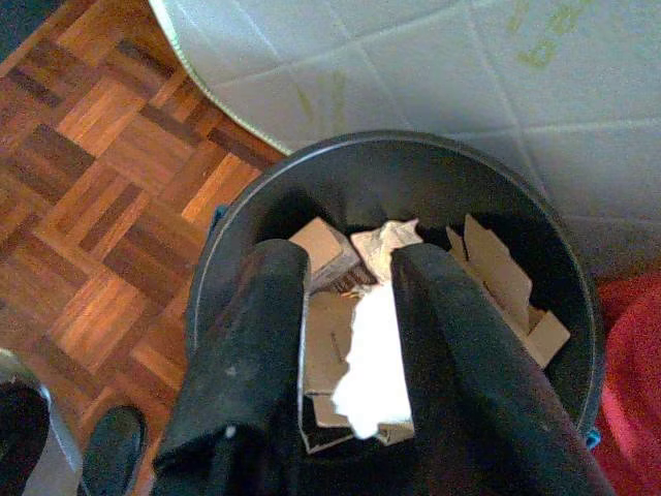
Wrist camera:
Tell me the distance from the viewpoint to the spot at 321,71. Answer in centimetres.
39.8 cm.
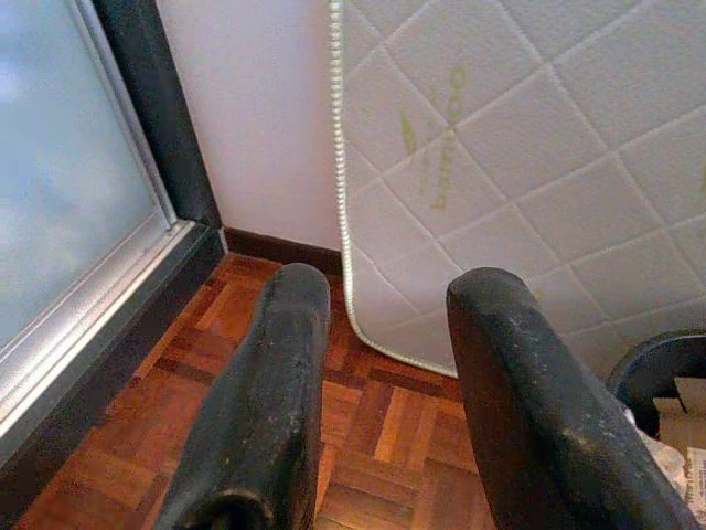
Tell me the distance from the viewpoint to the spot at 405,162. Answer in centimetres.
49.5 cm.
